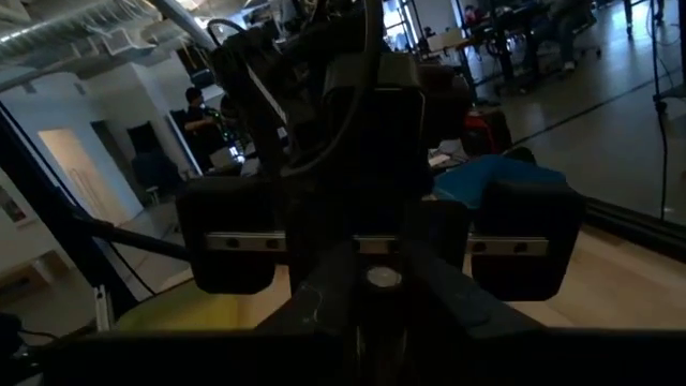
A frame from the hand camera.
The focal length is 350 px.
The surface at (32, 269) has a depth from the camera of 451.1 cm.
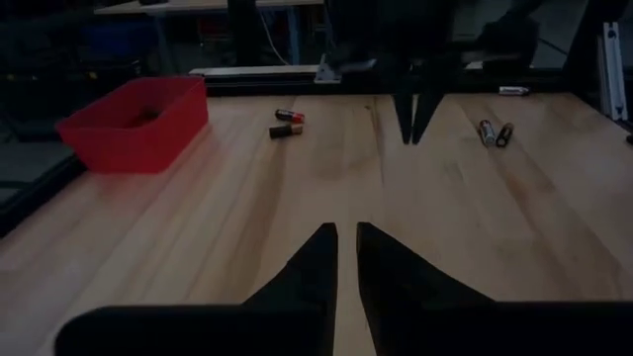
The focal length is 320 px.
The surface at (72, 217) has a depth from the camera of 34.6 cm.
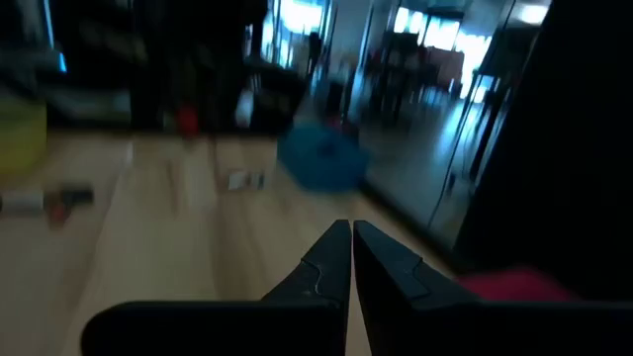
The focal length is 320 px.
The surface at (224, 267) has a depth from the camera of 33.6 cm.
